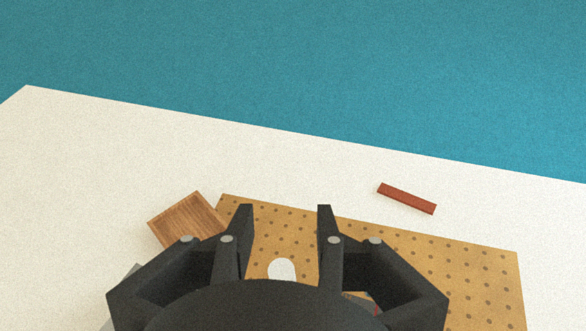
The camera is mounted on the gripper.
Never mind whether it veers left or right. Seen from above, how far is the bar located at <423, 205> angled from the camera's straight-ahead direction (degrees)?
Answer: 54°.
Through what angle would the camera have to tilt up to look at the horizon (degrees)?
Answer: 49°.
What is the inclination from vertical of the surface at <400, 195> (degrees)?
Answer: 88°.
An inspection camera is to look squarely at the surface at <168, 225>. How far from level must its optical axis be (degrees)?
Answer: 90°.
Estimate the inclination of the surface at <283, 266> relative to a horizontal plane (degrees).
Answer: 0°.
